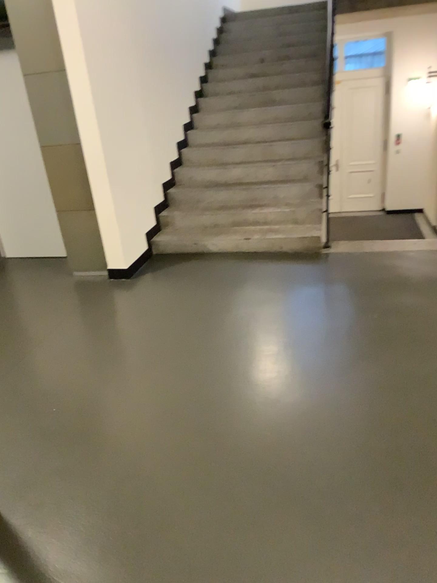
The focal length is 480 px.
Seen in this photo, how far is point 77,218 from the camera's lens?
3.89 metres

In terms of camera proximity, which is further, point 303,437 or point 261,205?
point 261,205

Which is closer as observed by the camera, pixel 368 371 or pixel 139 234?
pixel 368 371

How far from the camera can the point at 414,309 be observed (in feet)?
9.77

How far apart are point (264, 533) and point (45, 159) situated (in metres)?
3.24

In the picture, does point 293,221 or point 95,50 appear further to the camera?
point 293,221

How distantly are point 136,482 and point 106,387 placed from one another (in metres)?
0.71

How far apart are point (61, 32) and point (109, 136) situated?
2.44 ft

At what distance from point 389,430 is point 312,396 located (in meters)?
0.40

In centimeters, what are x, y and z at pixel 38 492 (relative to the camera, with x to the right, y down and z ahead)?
(-71, 82, 192)

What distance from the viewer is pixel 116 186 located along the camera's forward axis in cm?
378

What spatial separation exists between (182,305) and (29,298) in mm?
1278

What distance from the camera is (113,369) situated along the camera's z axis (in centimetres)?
269

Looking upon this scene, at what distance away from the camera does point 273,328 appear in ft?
9.64

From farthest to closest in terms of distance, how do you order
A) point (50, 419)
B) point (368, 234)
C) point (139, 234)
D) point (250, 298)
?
point (368, 234) → point (139, 234) → point (250, 298) → point (50, 419)

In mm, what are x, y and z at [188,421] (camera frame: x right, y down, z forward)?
(-133, 632, 2236)

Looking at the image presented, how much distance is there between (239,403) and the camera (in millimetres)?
2326

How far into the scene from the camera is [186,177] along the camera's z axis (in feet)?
16.3

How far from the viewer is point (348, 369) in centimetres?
249

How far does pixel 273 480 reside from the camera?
1867 mm

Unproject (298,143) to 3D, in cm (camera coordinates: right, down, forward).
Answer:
(82, -145, 492)

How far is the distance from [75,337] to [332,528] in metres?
2.00

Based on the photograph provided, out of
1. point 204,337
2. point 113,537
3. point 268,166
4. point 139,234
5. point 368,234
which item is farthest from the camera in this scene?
point 268,166
